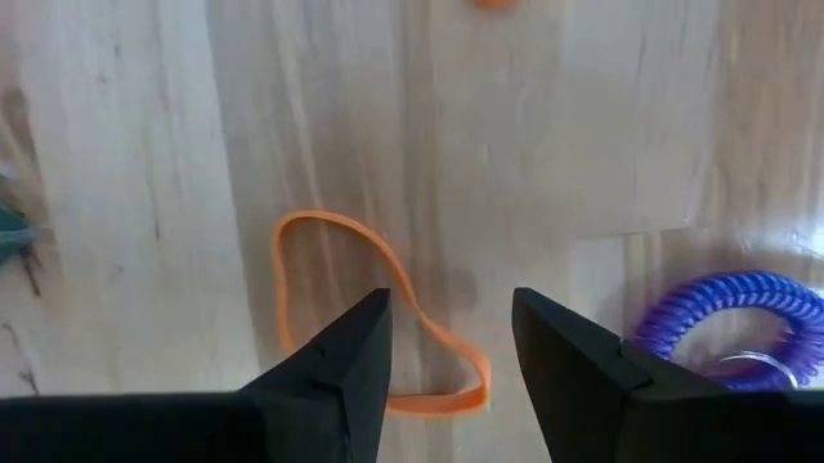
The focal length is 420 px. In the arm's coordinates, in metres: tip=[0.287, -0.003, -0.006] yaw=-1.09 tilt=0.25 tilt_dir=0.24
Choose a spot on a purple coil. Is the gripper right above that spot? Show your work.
Purple coil: at (762, 290)
Where the gripper would land: (456, 293)
Offset right in the picture ≈ 0.091 m
Offset up in the picture ≈ 0.001 m
Picture right, in the arm's axes = (cos(yaw), sin(yaw)) = (cos(-1.09), sin(-1.09)) = (0.462, -0.887)
Picture up, in the arm's axes = (-sin(yaw), cos(yaw)) = (0.887, 0.462)
Move = offset right · picture right + offset up · picture up = 0.091 · (0.462, -0.887) + 0.001 · (0.887, 0.462) = (0.043, -0.080) m
Target = tip + move = (0.287, -0.003) + (0.043, -0.080) = (0.330, -0.083) m
Distance to move = √(0.043² + (-0.080)²) = 0.091 m
Lined up (within 0.02 m)? 0.091 ≥ 0.02, so no
